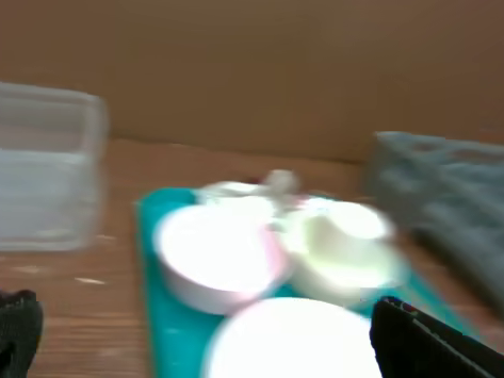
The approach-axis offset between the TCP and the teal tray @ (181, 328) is 14 centimetres.
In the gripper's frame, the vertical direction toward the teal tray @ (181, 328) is down.
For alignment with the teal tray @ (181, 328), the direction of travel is left.
